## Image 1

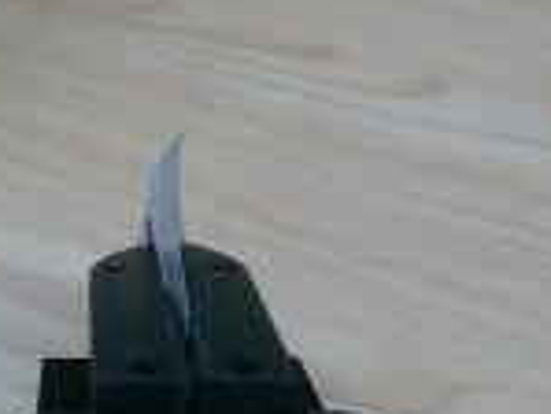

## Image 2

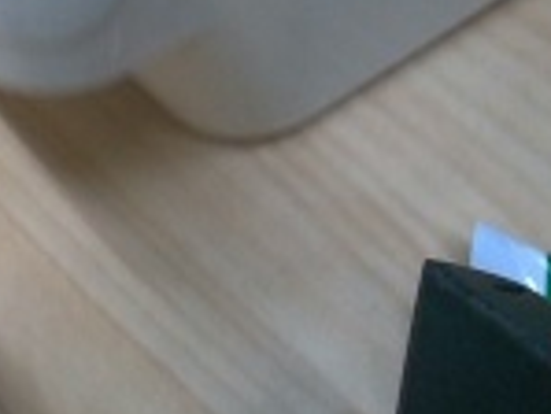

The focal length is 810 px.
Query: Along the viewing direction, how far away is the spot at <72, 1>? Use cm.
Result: 8.3 cm.
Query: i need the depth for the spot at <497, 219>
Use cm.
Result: 14.2 cm.
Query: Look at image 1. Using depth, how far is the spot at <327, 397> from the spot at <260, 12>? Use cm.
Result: 12.5 cm.
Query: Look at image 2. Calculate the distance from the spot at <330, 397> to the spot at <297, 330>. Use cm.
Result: 1.1 cm.
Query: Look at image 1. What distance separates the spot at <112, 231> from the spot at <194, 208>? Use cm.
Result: 2.2 cm.
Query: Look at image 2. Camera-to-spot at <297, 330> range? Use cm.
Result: 12.3 cm.
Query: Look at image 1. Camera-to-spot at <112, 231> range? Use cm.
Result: 19.0 cm.
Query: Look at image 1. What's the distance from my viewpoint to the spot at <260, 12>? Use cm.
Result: 25.4 cm.
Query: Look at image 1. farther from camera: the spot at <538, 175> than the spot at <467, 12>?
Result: No.
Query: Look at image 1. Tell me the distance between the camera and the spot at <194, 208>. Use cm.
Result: 20.1 cm.
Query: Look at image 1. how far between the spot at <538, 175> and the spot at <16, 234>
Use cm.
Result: 14.1 cm.
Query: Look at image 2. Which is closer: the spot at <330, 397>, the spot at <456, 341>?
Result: The spot at <456, 341>.
